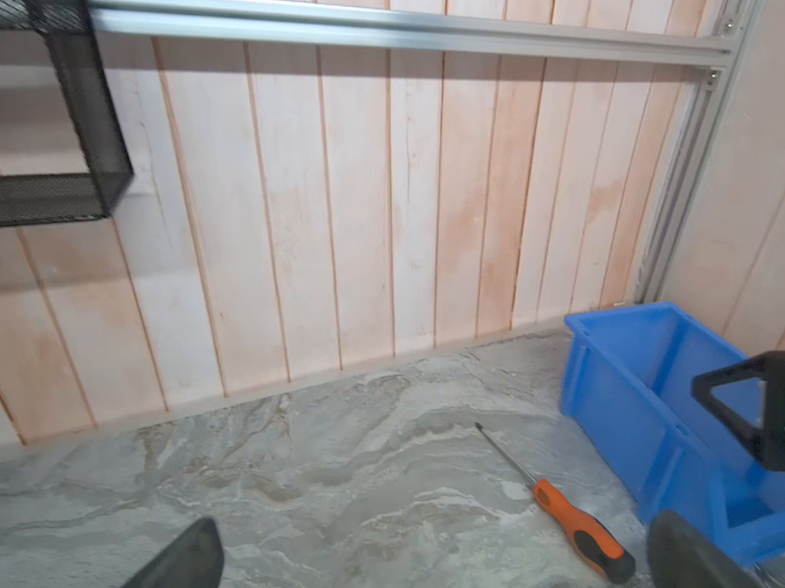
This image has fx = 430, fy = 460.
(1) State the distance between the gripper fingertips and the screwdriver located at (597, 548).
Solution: 33.1 cm
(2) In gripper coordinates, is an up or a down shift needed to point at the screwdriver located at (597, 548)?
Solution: down
